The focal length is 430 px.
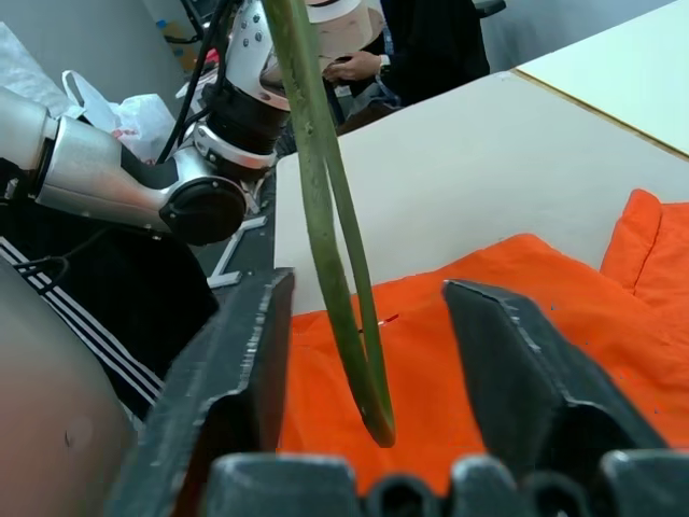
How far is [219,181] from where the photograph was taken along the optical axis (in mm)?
320

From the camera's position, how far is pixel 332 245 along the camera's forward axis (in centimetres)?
8.4

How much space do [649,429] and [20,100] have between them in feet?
1.181

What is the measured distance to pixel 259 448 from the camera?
0.062 metres

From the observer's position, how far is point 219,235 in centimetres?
34.6

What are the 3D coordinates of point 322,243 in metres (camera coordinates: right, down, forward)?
(-0.003, -0.003, 0.084)

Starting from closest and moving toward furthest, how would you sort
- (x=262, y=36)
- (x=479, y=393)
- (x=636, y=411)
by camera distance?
(x=636, y=411) < (x=479, y=393) < (x=262, y=36)

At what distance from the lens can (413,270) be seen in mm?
364

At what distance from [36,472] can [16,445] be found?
0.061 feet

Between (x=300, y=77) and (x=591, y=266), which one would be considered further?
(x=591, y=266)

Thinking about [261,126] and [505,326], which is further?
[261,126]

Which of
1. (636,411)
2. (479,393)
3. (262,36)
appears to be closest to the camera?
(636,411)

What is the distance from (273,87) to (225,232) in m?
0.122

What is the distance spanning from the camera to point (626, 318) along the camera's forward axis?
0.801 ft

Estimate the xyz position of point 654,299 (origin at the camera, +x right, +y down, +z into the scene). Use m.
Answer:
(0.193, 0.026, 0.257)

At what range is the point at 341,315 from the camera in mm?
88

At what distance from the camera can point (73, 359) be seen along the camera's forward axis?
276 mm

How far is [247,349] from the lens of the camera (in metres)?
0.063

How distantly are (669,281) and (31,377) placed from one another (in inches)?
15.30

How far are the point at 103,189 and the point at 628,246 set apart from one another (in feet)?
1.215

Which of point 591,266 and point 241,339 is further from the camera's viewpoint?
point 591,266

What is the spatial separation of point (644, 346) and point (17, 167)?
1.296ft

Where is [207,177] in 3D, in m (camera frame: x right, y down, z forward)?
(-0.099, -0.061, 0.318)
